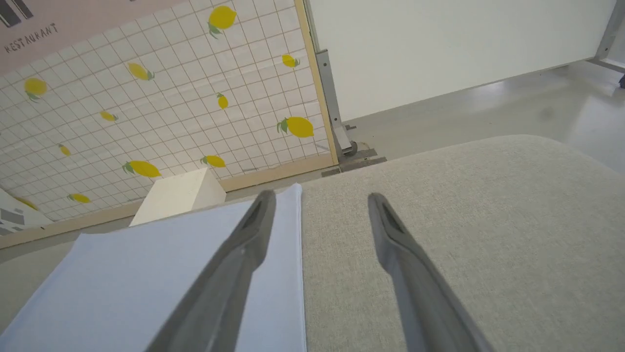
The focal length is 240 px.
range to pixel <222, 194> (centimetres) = 95.9
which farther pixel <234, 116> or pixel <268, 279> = pixel <234, 116>
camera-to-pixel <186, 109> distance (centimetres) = 74.7
